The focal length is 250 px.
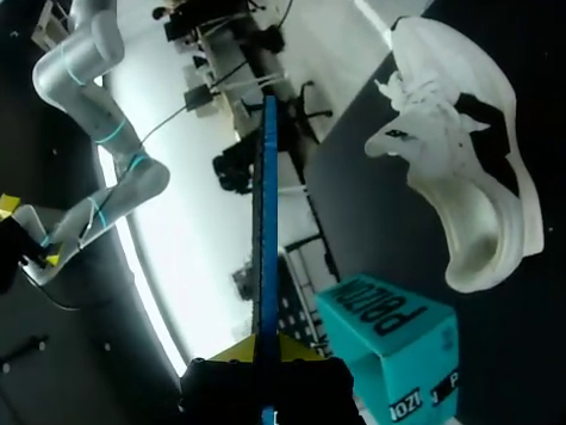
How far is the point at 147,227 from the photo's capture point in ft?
10.036

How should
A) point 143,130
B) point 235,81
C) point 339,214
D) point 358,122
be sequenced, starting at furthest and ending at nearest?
point 235,81 > point 143,130 > point 339,214 > point 358,122

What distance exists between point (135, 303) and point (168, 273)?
0.622 metres

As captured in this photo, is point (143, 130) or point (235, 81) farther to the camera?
point (235, 81)

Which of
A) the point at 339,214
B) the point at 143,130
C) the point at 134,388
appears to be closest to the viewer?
the point at 339,214

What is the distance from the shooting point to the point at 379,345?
33.0 cm

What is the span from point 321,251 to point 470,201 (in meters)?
3.107

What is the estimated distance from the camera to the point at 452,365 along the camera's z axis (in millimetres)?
312

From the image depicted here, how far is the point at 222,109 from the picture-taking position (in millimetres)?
3155

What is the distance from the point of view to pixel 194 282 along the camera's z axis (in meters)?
3.070

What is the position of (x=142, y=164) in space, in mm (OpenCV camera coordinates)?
(-361, -134, 574)

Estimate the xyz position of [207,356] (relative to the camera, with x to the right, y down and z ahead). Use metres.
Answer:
(-1.049, 2.004, 3.013)

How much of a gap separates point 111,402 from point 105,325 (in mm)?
1040

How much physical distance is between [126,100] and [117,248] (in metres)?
2.324

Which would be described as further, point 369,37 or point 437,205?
point 369,37

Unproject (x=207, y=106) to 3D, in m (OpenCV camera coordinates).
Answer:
(-1.032, -1.518, 3.243)

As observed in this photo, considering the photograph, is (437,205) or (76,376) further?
(76,376)

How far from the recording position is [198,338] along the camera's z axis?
3.019 m

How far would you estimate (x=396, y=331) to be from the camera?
350 mm

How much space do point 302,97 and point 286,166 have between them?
126.6cm

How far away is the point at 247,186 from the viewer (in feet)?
10.003

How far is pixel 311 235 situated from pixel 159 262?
2.080 metres

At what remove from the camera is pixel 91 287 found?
8.033 feet
